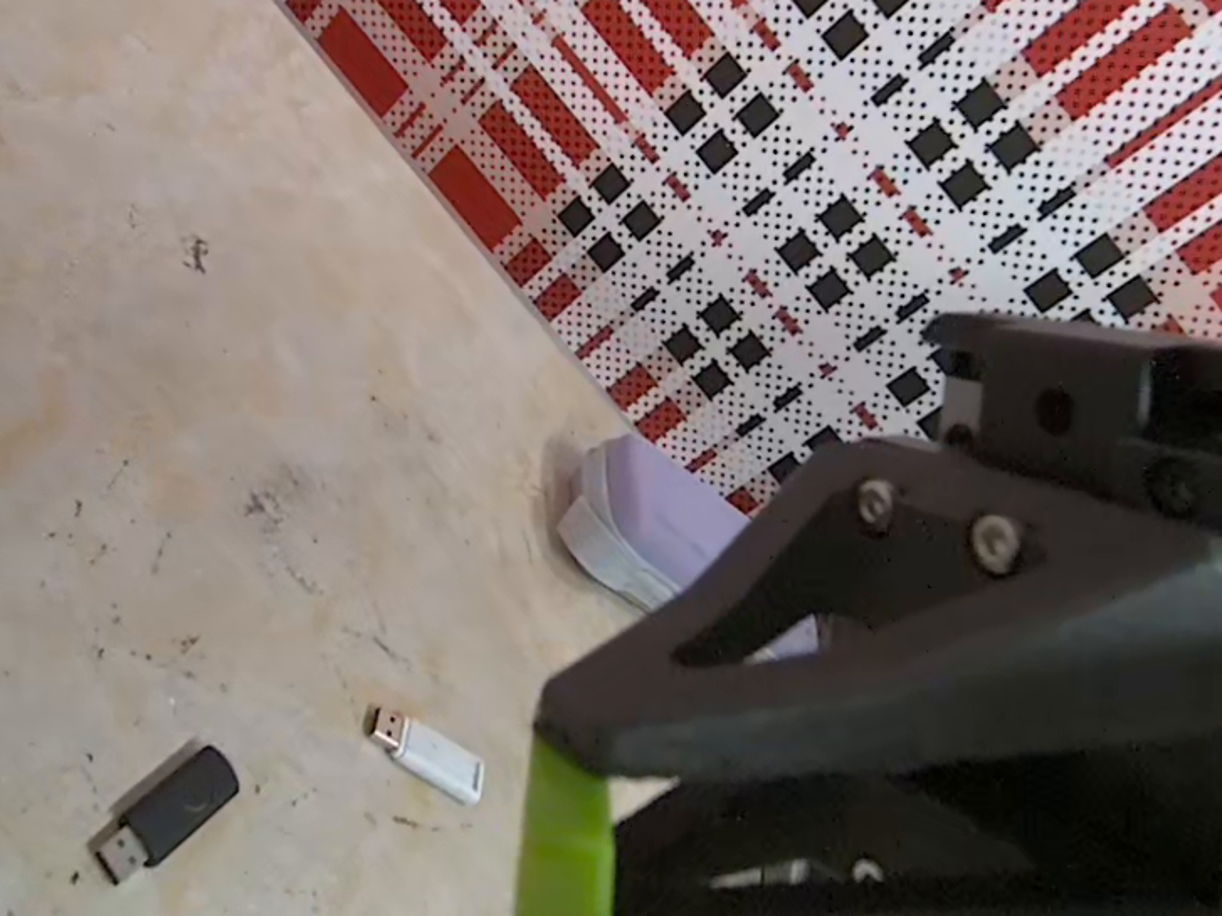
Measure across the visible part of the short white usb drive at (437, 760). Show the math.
Actual span ≈ 5.5 cm
Edges: (370, 718), (481, 787)
Apparent span = √((481 - 370)² + (787 - 718)²) = 131 px
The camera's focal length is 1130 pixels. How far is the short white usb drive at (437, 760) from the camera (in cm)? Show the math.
Depth = focal length × actual span / apparent span = 1130 × 5.5 / 131 = 47.4 cm
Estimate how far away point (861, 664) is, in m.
0.13
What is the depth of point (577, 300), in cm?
79.2
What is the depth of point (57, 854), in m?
0.34
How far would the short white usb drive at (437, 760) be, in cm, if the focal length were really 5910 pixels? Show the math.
Depth = focal length × actual span / apparent span = 5910 × 5.5 / 131 = 248.1 cm
